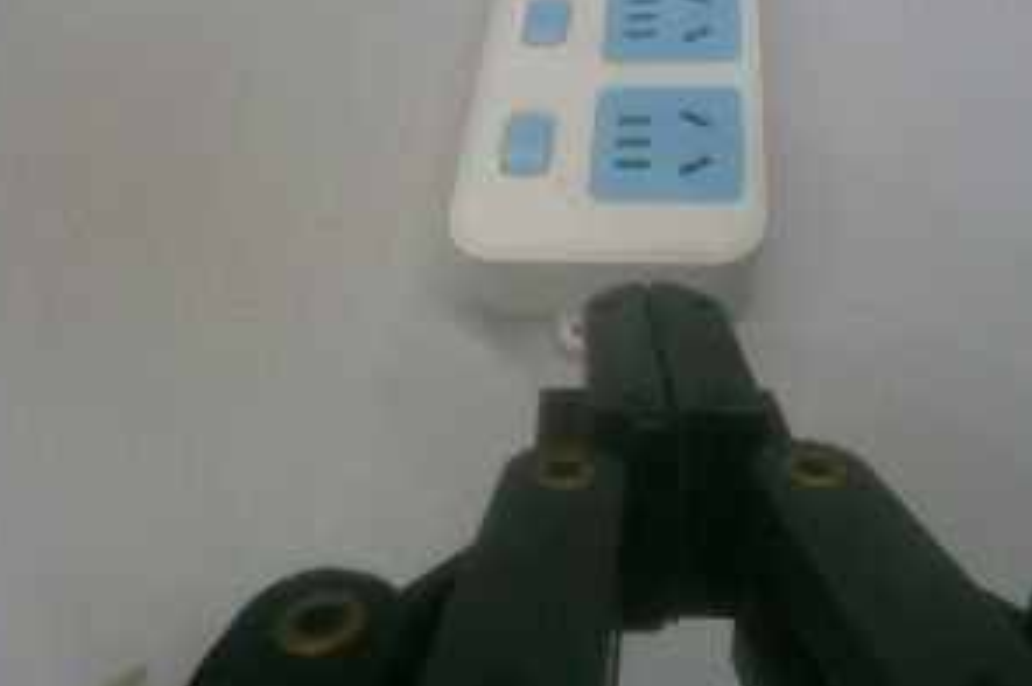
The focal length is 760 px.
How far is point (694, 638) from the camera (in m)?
0.151
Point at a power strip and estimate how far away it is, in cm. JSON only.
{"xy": [610, 197], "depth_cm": 16.9}
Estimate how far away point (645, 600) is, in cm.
8.0
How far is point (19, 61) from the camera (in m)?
0.256
